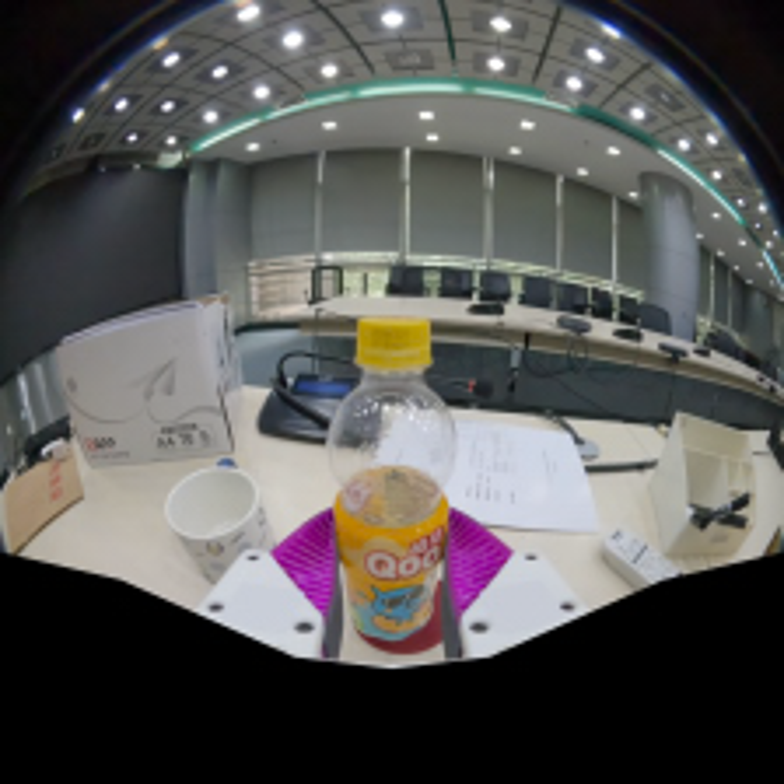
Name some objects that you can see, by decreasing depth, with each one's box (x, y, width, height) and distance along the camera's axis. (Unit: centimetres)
1. black office chair: [592, 287, 20, 35], 450.9 cm
2. black office chair: [620, 294, 20, 32], 449.9 cm
3. black office chair: [480, 273, 31, 31], 445.3 cm
4. black office chair: [385, 266, 42, 32], 437.1 cm
5. black office chair: [556, 284, 32, 31], 434.5 cm
6. black office chair: [438, 266, 34, 35], 429.9 cm
7. black office chair: [518, 276, 35, 32], 406.4 cm
8. black microphone base: [256, 392, 84, 52], 47.4 cm
9. white paper sheet: [444, 424, 154, 108], 36.2 cm
10. white paper cup: [164, 466, 109, 115], 26.4 cm

